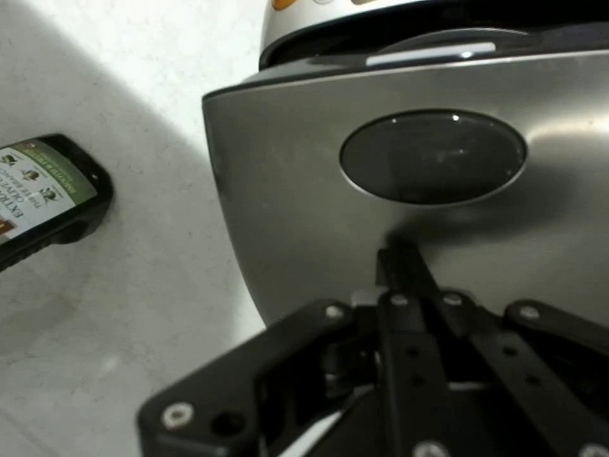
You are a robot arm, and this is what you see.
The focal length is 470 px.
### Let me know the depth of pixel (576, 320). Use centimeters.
It's roughly 11.6 centimeters from the lens.

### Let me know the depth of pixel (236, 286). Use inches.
It's roughly 21.5 inches from the lens.

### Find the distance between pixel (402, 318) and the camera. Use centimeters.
Pixel (402, 318) sits about 11.7 centimeters away.

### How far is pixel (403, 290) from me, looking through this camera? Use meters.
Approximately 0.135 meters.

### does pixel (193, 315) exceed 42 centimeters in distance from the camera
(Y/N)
Y

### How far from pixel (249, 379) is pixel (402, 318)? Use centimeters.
Approximately 4.3 centimeters.

